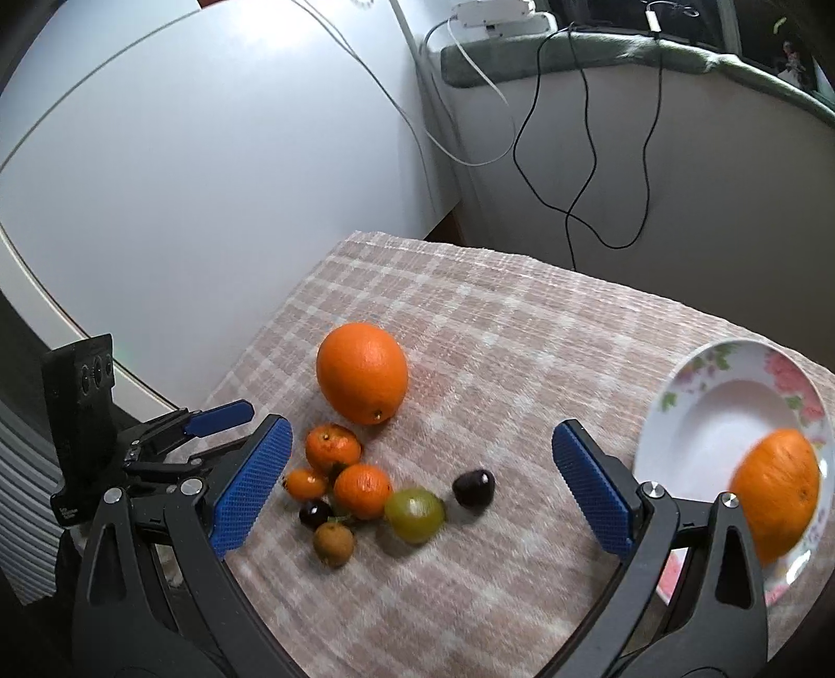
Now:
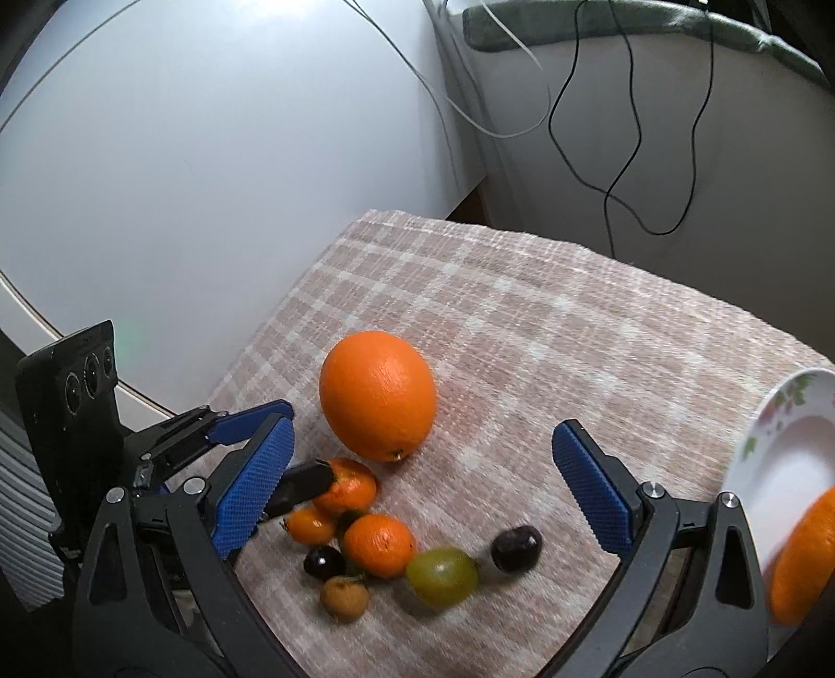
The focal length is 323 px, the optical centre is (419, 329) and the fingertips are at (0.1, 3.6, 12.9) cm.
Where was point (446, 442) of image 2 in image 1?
[417, 410]
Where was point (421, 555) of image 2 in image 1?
[397, 493]
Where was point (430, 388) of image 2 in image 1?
[404, 369]
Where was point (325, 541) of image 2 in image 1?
[318, 496]
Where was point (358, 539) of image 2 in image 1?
[346, 480]
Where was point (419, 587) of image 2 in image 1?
[396, 528]
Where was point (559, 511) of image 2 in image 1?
[509, 459]
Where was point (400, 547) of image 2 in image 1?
[380, 487]
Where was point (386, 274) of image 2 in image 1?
[369, 284]
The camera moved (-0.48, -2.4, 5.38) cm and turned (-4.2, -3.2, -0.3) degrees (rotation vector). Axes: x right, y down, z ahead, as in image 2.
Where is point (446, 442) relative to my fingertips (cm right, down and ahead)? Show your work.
Match in image 1: (417, 410)
Lens distortion: small
Corrected for the turn = (417, 410) rotated by (4.2, 3.2, 0.3) degrees = (435, 385)
Shift in y = 385 - 442 = -57 px
Pixels from centre = 385 - 329 = 56 px
Depth = (focal length * move down - pixels from centre * move ahead) / shift = (323 * (-2.4) - 56 * 5.38) / (-57) = (-775.2 - 301.28) / (-57) = -1076.48 / (-57) = 18.9 cm
Right of the camera ~ 1.7 cm
Down from the camera ~ 6.9 cm
Offset = (right, down, depth) - fingertips = (1.7, 6.9, 18.9) - (0.1, 3.6, 12.9) = (1.6, 3.3, 6.0) cm
Between the fingers? no
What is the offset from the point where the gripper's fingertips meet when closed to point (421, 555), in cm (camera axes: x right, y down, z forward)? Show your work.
Match in image 1: (397, 493)
Lens distortion: too large to triangulate
Depth by eye ~ 12.5 cm
Right of the camera ~ 0.1 cm
Down from the camera ~ 10.7 cm
Offset = (right, down, depth) - fingertips = (0.1, 10.7, 12.5) - (0.1, 3.6, 12.9) = (0.0, 7.1, -0.4) cm
Between the fingers? no
